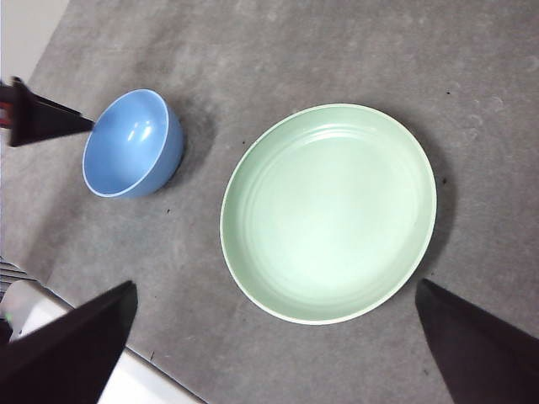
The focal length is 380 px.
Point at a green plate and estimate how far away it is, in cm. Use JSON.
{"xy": [328, 210], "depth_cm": 34.8}
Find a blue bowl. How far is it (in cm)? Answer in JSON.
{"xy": [133, 149], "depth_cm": 49.8}
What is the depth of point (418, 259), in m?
0.283
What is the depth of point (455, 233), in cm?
29.8
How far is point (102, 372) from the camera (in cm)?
10.3
